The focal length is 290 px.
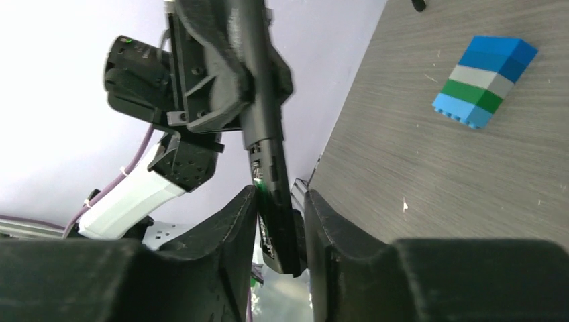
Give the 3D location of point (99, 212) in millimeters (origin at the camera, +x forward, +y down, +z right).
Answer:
(380, 67, -247)

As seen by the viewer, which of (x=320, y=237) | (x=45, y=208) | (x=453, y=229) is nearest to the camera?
(x=320, y=237)

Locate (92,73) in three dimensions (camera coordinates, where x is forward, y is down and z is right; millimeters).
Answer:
(629, -194, -425)

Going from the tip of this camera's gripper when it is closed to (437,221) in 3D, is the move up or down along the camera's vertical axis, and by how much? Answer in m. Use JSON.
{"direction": "down", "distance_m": 0.059}

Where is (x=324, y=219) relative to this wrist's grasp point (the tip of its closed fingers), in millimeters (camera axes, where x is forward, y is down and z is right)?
(-51, 3, 16)

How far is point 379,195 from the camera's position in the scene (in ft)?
1.583

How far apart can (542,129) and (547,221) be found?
3.66 inches

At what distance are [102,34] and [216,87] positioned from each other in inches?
23.95

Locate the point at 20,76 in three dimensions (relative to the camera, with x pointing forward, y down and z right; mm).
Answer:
(601, -178, -556)

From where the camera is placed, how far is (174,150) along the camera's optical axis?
311 mm

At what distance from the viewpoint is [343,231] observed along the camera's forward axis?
0.288ft

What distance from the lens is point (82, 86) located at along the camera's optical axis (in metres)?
0.631

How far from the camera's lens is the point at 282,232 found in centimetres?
12.6

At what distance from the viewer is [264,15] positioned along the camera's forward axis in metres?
0.134

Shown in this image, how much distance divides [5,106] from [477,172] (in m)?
0.876

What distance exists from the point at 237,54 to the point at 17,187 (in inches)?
31.49

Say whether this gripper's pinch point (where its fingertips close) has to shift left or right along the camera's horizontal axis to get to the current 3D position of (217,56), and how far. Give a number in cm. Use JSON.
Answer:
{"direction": "left", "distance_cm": 3.2}

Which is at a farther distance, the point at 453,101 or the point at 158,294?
the point at 453,101

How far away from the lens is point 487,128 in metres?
0.342

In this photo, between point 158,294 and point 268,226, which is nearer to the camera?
point 158,294

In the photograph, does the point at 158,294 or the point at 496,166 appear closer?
the point at 158,294

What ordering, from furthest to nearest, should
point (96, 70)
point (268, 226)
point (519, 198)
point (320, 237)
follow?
1. point (96, 70)
2. point (519, 198)
3. point (268, 226)
4. point (320, 237)

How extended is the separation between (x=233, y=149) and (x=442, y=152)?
50.4 centimetres

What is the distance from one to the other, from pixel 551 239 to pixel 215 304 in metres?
0.319

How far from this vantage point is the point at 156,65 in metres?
0.267

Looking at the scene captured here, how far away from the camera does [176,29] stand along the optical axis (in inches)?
8.02

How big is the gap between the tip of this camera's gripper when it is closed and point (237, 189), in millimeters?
654
